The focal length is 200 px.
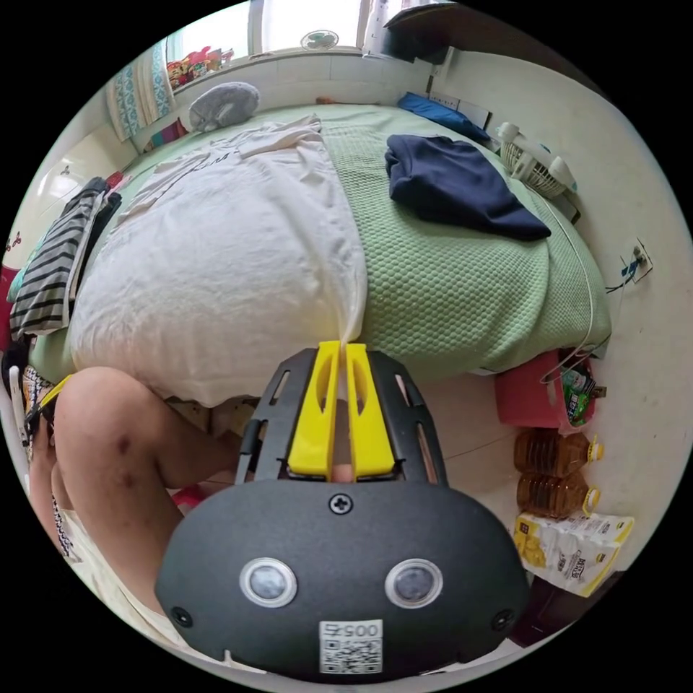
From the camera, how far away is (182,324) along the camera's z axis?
0.171m

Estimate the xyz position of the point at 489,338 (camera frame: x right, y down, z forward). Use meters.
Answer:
(0.168, -0.015, 0.209)

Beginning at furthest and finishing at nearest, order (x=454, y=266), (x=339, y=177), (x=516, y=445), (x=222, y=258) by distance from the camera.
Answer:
(x=516, y=445), (x=339, y=177), (x=454, y=266), (x=222, y=258)

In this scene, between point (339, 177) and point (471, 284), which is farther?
point (339, 177)

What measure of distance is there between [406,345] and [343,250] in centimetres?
11.8

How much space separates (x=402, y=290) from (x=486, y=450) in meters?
0.795

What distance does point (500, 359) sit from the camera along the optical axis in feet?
0.731

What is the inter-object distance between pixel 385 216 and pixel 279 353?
0.678ft

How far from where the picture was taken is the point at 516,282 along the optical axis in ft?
0.669

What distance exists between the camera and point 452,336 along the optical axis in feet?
0.675

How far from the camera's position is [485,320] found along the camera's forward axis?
20.3 centimetres

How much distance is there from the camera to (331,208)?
0.679ft

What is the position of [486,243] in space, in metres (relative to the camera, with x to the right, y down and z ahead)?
(0.185, -0.144, 0.211)

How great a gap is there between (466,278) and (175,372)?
1.185 ft

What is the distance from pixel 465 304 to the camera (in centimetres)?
20.0

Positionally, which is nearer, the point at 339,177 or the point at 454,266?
the point at 454,266

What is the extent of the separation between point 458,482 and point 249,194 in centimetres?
97.4

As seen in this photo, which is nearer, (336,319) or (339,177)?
(336,319)

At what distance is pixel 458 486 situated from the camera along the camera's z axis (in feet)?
1.922

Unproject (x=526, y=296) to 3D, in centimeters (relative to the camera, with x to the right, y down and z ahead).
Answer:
(24.2, -7.4, 20.5)

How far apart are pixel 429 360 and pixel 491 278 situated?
131 millimetres

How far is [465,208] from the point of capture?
19.6 cm

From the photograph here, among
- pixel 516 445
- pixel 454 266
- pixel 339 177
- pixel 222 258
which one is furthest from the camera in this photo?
pixel 516 445
